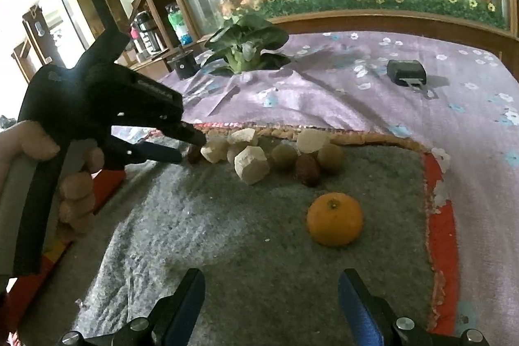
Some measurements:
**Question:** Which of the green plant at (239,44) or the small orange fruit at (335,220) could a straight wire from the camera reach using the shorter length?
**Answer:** The small orange fruit.

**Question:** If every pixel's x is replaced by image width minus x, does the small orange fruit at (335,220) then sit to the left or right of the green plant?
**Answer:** Left.

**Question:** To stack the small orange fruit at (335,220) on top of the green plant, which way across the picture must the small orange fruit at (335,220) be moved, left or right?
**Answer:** Left.

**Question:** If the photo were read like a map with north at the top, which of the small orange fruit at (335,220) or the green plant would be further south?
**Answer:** The small orange fruit.

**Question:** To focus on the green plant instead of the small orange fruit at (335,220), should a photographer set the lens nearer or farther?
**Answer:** Farther.

